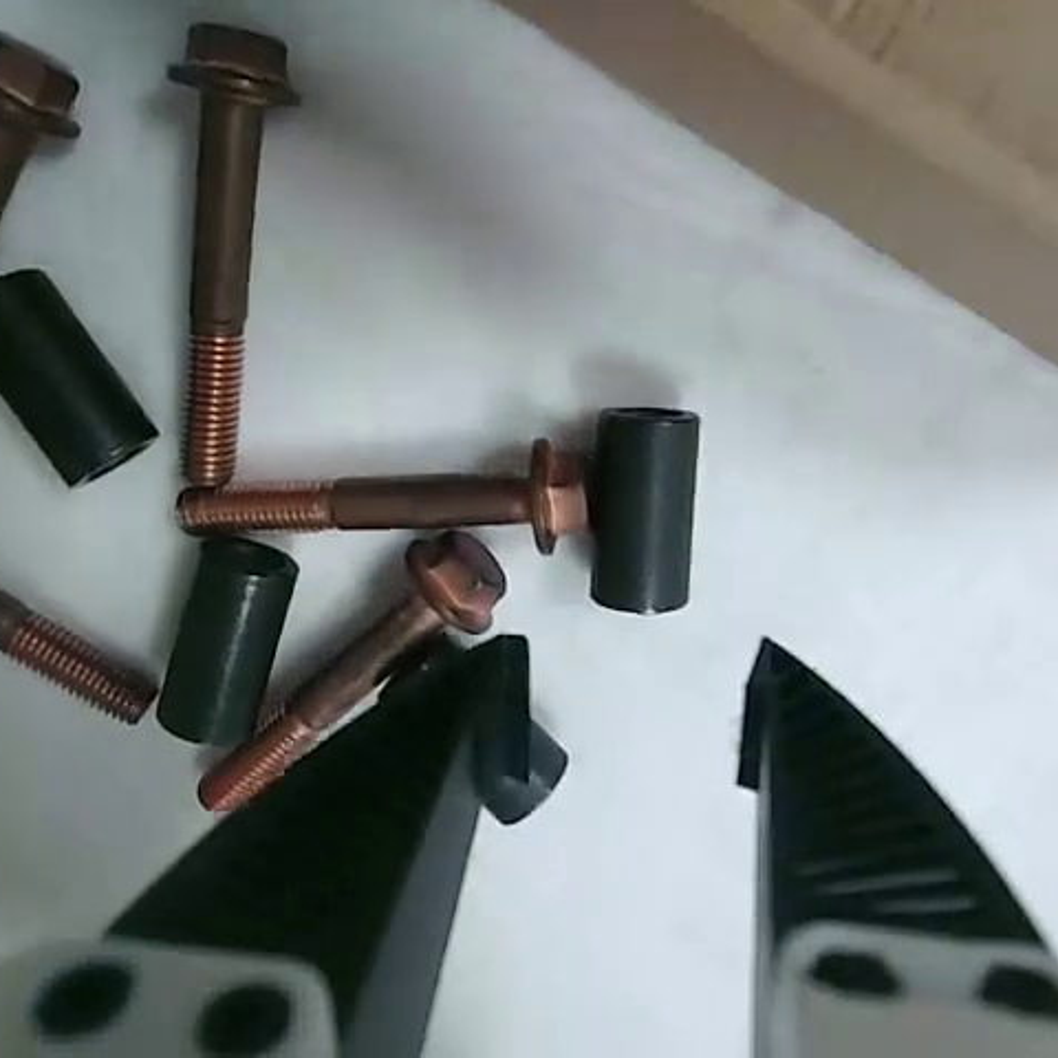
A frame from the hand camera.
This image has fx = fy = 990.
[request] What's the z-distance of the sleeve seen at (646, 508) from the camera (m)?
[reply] I'd say 0.169m.
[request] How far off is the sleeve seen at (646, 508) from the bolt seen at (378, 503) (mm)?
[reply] About 47mm apart.
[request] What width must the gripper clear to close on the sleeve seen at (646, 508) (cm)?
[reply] My estimate is 1.8cm.
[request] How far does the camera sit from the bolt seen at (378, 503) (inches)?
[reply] Roughly 6.9in.
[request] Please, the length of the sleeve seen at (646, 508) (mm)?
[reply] 35mm end to end.
